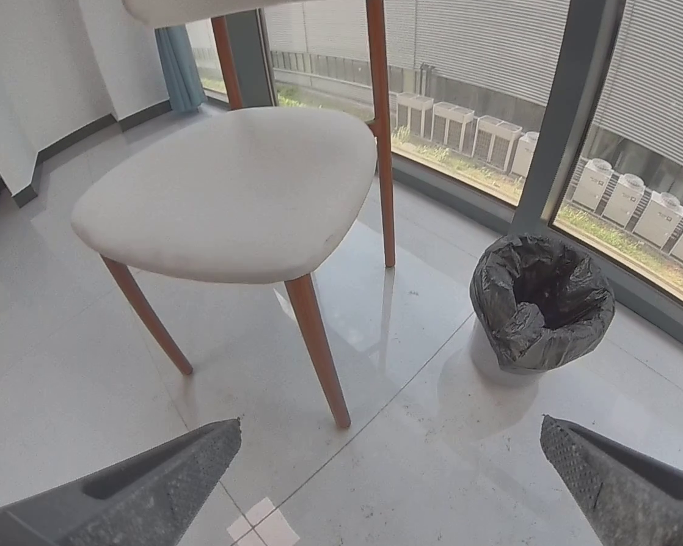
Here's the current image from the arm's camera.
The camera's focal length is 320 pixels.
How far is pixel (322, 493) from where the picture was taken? 0.480 meters.
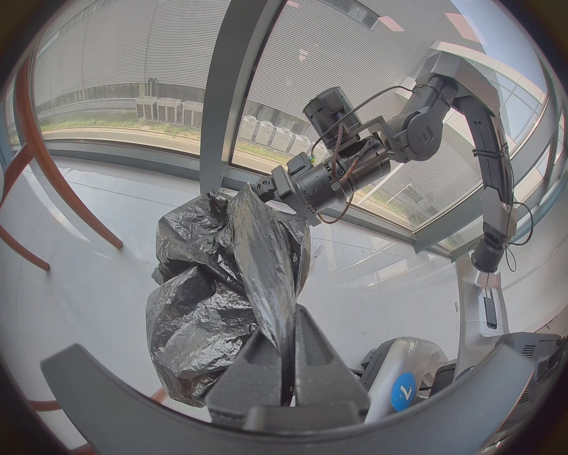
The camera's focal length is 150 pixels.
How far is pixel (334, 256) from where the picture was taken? 0.625 meters.
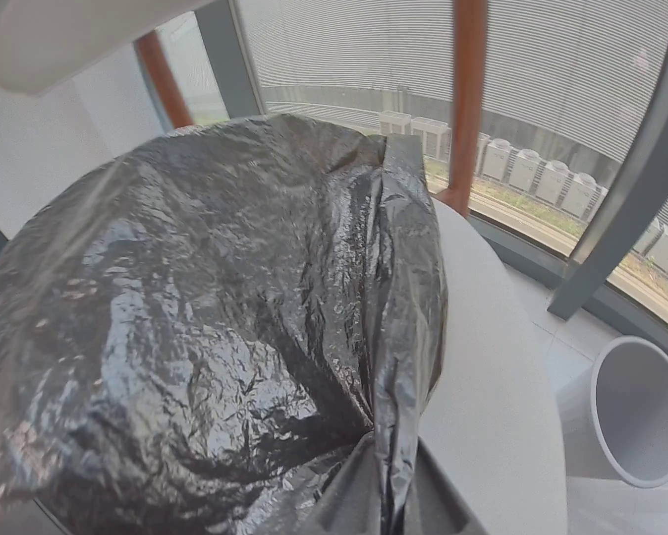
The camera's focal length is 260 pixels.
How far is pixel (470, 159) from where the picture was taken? 0.212 meters.
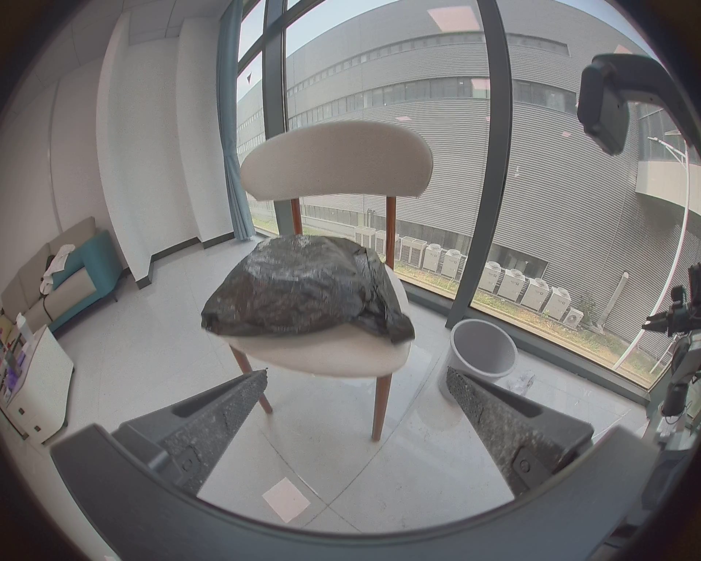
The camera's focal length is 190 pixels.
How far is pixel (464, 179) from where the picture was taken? 0.664 meters.
